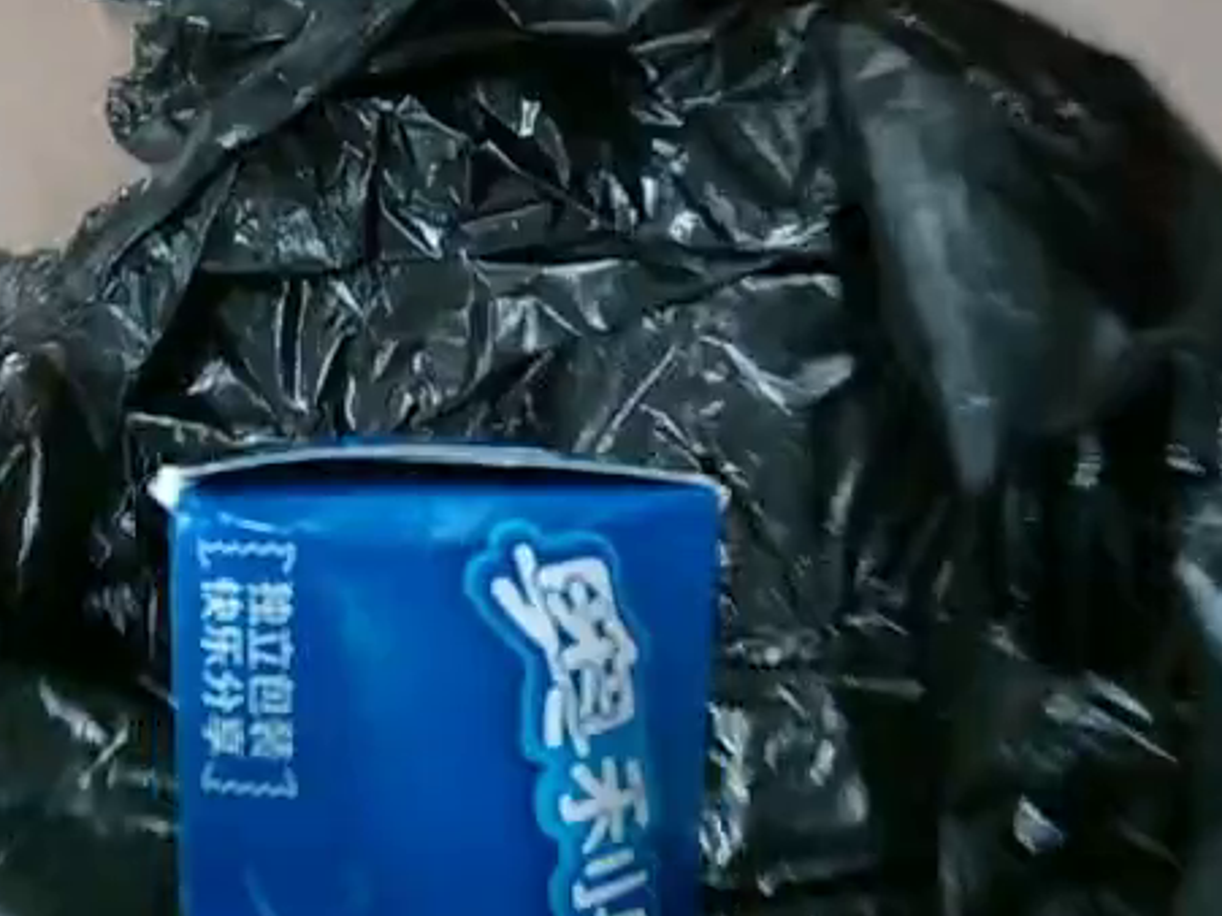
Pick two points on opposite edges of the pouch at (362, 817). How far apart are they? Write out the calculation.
Actual size ≈ 4.4 cm
Edge pixels: (180, 817), (697, 817)
Size in the image = 697 - 180 = 517 px
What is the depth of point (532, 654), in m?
0.081
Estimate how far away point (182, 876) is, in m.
0.090
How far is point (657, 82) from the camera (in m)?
0.241
